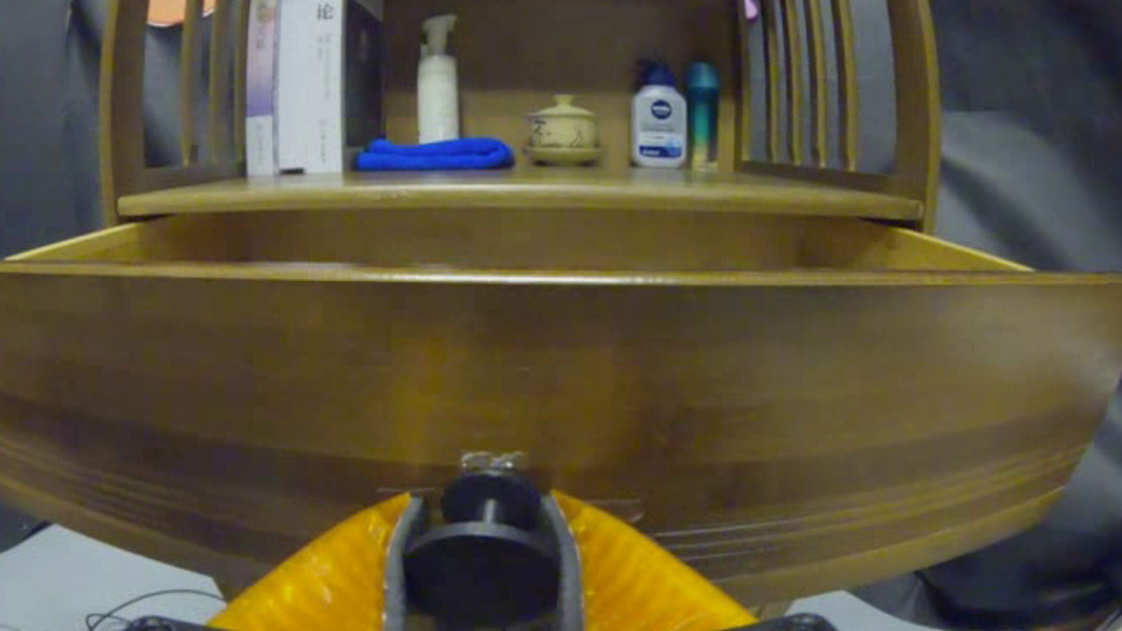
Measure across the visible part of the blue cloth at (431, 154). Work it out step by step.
True size: about 14.1 cm
Edge pixels: (359, 154), (512, 154)
Apparent size = 512 - 359 = 153 px
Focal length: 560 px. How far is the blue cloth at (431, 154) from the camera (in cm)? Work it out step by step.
Depth = focal length * true size / apparent size = 560 * 14.1 / 153 = 51.6 cm
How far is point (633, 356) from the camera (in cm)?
13.6
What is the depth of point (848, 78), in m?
0.34
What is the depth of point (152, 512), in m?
0.15
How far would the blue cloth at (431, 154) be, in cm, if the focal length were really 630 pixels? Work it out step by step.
Depth = focal length * true size / apparent size = 630 * 14.1 / 153 = 58.1 cm
